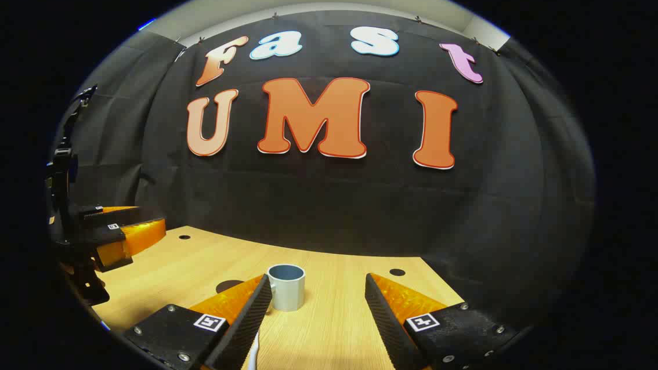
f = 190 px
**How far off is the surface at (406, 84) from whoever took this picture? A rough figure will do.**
48 centimetres from the camera.

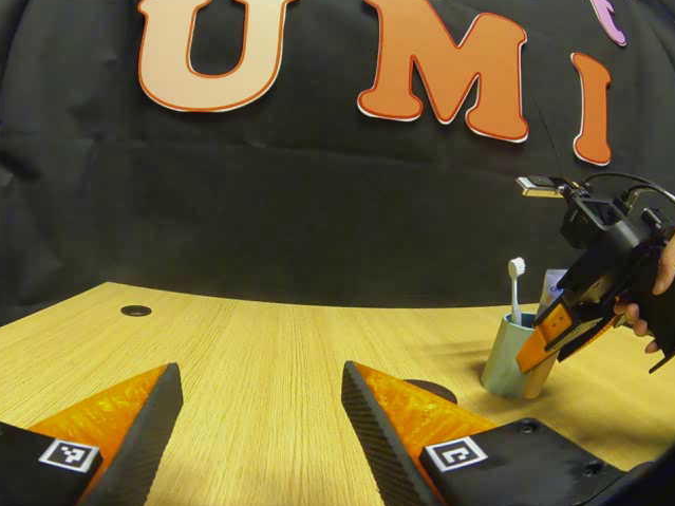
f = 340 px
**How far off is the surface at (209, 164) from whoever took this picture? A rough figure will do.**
55 centimetres from the camera.

